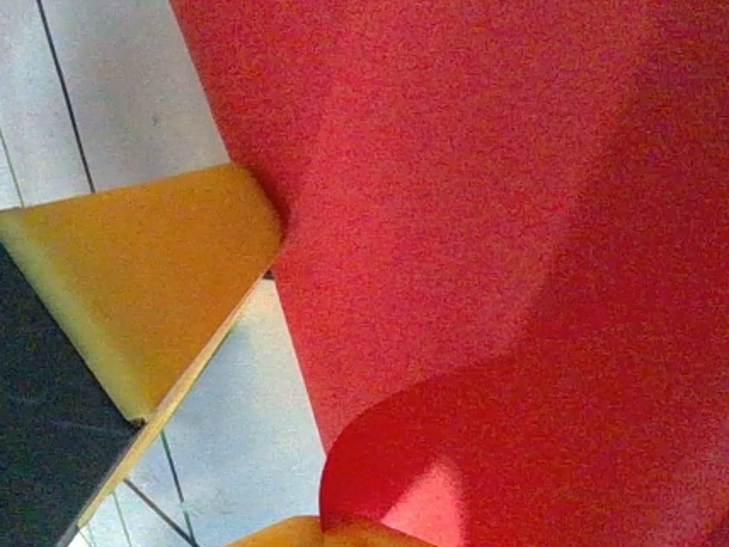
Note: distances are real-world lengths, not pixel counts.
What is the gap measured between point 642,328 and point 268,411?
3.54 inches

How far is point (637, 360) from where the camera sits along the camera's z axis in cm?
7.0

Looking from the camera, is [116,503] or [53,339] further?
[116,503]

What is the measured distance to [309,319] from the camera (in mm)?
116

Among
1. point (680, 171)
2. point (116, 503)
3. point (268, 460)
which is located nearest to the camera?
point (680, 171)

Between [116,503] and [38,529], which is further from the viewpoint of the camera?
[116,503]

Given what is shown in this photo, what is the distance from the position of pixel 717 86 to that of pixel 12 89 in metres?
0.232

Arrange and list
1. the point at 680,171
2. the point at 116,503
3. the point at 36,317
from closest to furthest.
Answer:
1. the point at 680,171
2. the point at 36,317
3. the point at 116,503

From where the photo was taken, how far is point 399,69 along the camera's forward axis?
0.274ft

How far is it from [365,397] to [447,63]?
5.5cm

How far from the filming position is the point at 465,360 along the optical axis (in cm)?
9.0

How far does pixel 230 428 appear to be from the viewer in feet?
0.526

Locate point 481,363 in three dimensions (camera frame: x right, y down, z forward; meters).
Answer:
(0.015, 0.012, 0.088)

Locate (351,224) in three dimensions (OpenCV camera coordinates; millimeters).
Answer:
(-2, -7, 99)

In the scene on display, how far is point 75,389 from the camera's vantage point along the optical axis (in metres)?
0.088

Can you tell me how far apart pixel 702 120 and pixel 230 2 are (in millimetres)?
75

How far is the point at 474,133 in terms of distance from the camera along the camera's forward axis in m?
0.078

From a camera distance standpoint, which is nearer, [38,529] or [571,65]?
[571,65]

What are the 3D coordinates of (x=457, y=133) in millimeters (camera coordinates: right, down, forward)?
(11, -16, 80)

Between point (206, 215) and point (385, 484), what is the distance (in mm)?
53

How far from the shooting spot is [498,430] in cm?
8.9

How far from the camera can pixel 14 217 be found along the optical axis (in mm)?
84

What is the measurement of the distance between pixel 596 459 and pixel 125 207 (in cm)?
7.0
